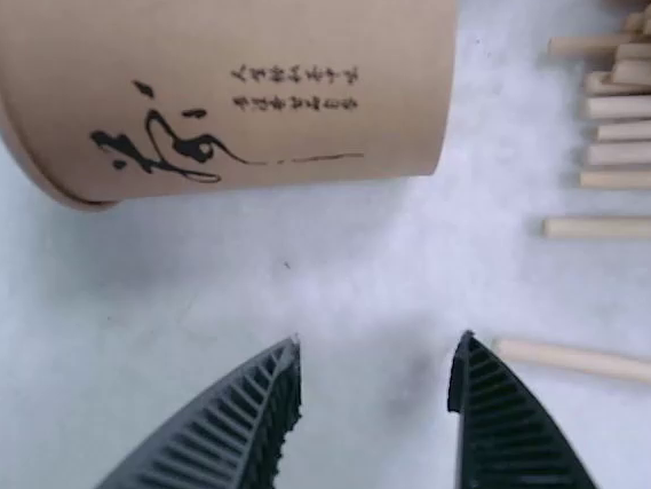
Q: What's the camera depth reading for point column 581, row 361?
1. 0.139m
2. 0.221m
A: 1
Q: Ranking point column 522, row 443 and point column 544, row 330 by distance from the camera, which comes out farther?
1. point column 522, row 443
2. point column 544, row 330
A: 2
Q: Looking at this photo, is point column 625, row 181 or point column 77, row 125 farther from where the picture was taken?
1. point column 625, row 181
2. point column 77, row 125
A: 1
Q: What's the camera's distance to point column 526, row 34?
1. 0.367m
2. 0.238m
3. 0.155m
A: 3
